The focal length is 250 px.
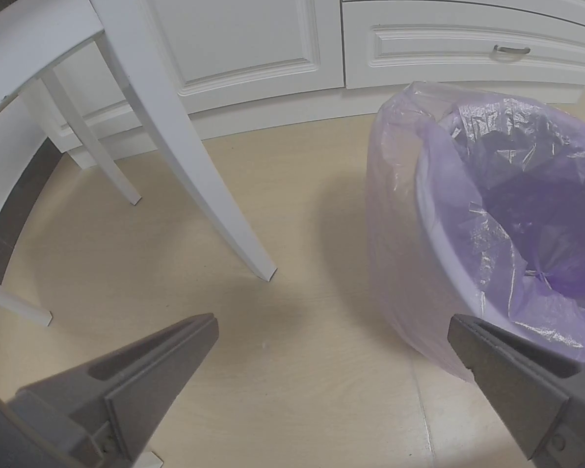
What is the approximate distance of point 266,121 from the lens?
557mm

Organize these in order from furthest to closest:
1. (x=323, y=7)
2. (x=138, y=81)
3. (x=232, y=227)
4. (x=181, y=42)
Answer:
(x=181, y=42) > (x=323, y=7) > (x=232, y=227) > (x=138, y=81)

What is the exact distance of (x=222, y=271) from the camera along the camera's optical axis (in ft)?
1.343

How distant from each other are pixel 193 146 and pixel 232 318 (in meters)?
0.261

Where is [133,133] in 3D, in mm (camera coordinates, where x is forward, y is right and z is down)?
(560, -407, -234)

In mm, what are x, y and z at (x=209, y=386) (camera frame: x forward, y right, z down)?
(325, -117, 209)

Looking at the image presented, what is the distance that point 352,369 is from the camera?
0.994ft

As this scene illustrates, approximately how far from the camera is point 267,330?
1.149 feet

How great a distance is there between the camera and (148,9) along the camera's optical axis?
1.039 ft

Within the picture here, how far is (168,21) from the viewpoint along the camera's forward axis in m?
0.341

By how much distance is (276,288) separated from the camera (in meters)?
0.377

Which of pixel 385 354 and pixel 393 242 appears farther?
pixel 385 354

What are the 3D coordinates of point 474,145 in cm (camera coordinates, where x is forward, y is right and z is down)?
(15.9, 14.2, -6.6)

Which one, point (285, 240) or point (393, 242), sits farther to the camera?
point (285, 240)

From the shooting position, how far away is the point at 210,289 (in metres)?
0.397

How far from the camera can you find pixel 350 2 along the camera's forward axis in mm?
317

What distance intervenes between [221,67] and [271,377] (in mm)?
533

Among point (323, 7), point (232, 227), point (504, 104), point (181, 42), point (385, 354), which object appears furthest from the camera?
point (181, 42)

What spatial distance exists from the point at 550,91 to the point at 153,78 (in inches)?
35.50

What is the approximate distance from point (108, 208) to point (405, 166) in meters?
0.647

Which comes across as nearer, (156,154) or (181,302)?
(181,302)

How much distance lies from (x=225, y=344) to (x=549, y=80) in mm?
945

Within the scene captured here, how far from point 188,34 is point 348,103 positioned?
364 mm
